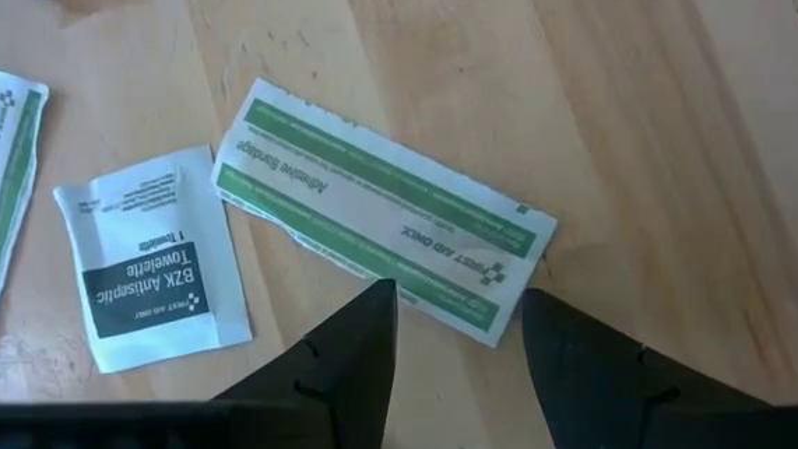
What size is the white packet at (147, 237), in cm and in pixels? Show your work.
Actual span ~ 5.0 cm
Endpoints: (131, 168), (175, 356)
Span in the image = sqrt((175 - 131)**2 + (356 - 168)**2) = 193 px
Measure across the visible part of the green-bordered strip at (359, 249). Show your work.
Actual span ~ 7.4 cm
Endpoints: (218, 176), (492, 319)
Span in the image = sqrt((492 - 218)**2 + (319 - 176)**2) = 309 px
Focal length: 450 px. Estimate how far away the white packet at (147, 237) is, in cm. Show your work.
Distance = focal length * actual span / span in the image = 450 * 5.0 / 193 = 11.7 cm
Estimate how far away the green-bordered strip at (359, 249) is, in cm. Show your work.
Distance = focal length * actual span / span in the image = 450 * 7.4 / 309 = 10.8 cm
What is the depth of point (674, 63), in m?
0.09
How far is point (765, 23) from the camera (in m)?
0.09
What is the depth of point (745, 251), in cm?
8.7
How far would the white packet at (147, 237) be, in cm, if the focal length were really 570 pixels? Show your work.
Distance = focal length * actual span / span in the image = 570 * 5.0 / 193 = 14.8 cm
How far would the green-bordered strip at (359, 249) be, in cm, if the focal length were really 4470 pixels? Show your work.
Distance = focal length * actual span / span in the image = 4470 * 7.4 / 309 = 107.0 cm
